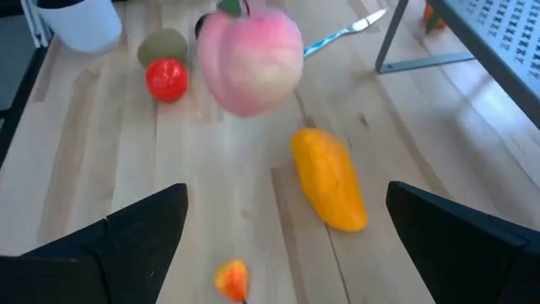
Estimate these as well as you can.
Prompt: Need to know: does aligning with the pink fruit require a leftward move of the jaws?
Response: Yes

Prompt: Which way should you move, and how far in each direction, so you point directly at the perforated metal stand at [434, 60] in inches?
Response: right 8.9, up 1.6

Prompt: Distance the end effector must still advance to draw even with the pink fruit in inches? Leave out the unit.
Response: 3.2

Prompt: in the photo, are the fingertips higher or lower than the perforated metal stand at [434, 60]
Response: Lower

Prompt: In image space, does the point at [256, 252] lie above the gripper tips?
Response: No

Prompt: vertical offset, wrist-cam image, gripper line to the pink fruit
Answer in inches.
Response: up 2.1

